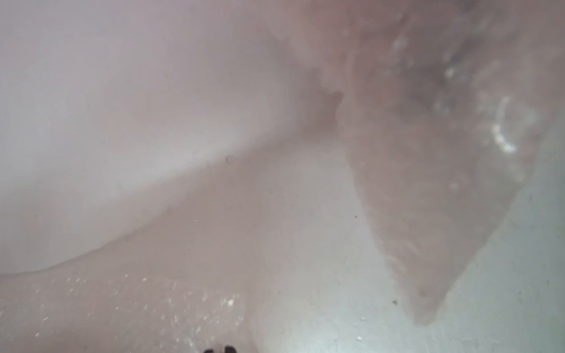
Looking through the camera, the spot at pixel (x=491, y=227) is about 14.7 cm away.
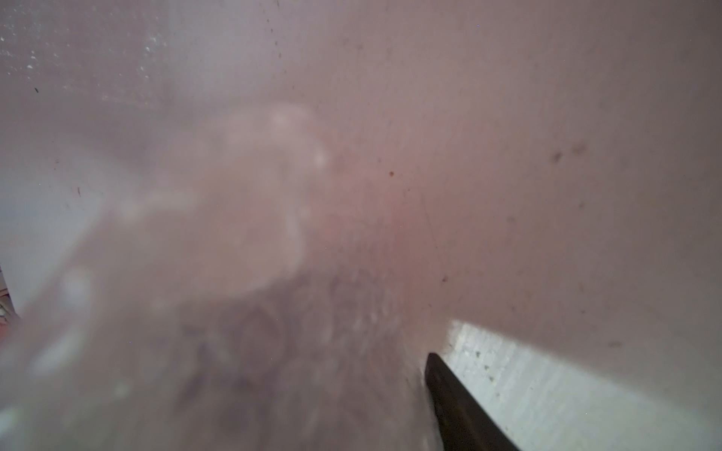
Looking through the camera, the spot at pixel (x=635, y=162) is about 7.4 cm away.
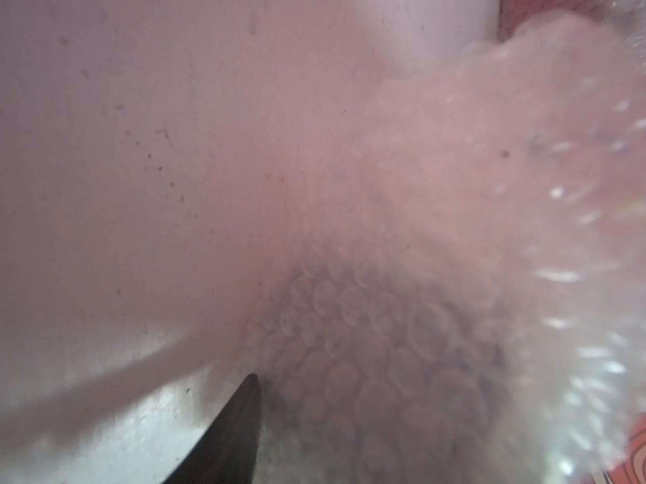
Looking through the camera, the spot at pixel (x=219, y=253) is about 9.6 cm away.
